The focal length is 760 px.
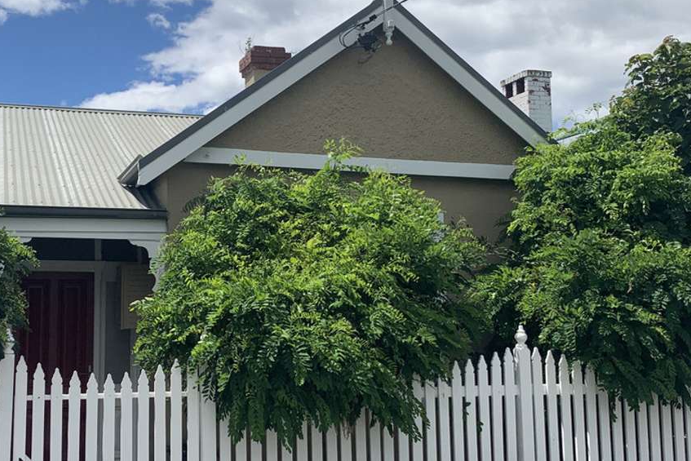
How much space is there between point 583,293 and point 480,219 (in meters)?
2.68

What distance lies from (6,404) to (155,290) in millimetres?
1743

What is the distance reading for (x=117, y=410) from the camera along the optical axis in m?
7.27

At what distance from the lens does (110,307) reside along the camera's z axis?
920 cm

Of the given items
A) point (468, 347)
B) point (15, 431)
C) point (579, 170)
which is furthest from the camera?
point (579, 170)

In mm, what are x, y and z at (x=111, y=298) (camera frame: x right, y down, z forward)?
(-2941, 853, 9226)

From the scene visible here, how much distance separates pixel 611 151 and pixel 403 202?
2.51 meters

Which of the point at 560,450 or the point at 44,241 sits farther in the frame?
the point at 44,241

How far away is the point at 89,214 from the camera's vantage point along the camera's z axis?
281 inches

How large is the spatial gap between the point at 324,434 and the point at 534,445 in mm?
1895

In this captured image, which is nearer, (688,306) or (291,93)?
(688,306)

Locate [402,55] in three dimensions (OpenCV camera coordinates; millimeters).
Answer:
(659, -2080, 9093)

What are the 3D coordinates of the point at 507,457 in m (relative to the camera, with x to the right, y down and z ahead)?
(1.28, 1.82, 6.28)

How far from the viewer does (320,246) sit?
602cm

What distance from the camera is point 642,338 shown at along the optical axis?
625 cm

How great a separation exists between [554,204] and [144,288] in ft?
15.2

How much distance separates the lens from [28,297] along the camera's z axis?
351 inches

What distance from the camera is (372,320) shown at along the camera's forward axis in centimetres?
539

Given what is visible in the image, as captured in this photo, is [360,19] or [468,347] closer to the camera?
[468,347]

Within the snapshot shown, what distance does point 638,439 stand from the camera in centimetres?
676

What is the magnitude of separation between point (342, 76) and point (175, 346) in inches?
172

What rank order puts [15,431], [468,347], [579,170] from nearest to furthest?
[15,431] → [468,347] → [579,170]

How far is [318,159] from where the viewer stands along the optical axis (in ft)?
27.7
